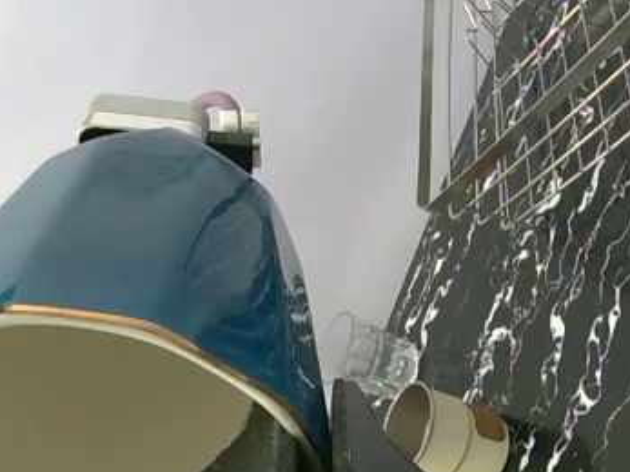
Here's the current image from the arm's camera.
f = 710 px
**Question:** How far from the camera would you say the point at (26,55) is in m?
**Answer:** 0.814 m

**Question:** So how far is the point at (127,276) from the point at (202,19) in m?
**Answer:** 0.796 m

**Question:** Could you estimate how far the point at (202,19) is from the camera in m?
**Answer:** 0.860 m

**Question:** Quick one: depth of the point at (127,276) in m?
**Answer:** 0.114 m

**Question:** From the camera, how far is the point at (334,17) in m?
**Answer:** 0.900 m

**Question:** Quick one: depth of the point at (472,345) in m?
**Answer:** 0.688 m

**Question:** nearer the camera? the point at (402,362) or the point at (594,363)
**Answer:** the point at (594,363)

